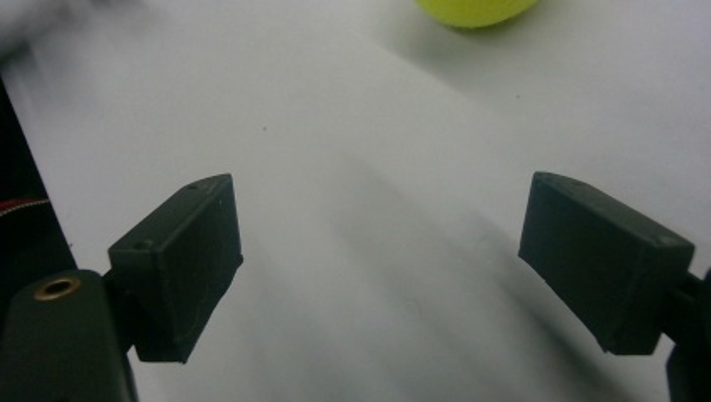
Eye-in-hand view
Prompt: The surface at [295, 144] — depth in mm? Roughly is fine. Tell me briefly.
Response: It's 164 mm away.

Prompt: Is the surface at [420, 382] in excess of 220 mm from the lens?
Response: no

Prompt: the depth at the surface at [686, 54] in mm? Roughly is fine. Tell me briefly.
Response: It's roughly 125 mm from the lens.

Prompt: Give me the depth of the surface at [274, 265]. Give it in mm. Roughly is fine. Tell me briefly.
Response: Depth: 142 mm.

